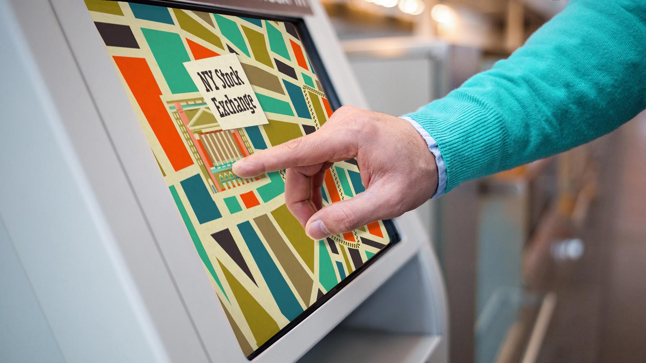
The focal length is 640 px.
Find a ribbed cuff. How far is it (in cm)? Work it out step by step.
Position in the image: (465, 136)
Edge pixels: (438, 99), (491, 171)
Apparent size = sqrt((491 - 438)^2 + (171 - 99)^2) = 89 px
Actual size ≈ 7.9 cm
Depth = focal length * actual size / apparent size = 640 * 7.9 / 89 = 56.8 cm
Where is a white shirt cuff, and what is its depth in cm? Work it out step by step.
Position in the image: (435, 153)
Edge pixels: (407, 116), (445, 188)
Apparent size = sqrt((445 - 407)^2 + (188 - 116)^2) = 81 px
Actual size ≈ 6.9 cm
Depth = focal length * actual size / apparent size = 640 * 6.9 / 81 = 54.5 cm
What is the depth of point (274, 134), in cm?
54.0
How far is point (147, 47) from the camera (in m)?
0.464
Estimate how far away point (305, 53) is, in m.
0.631
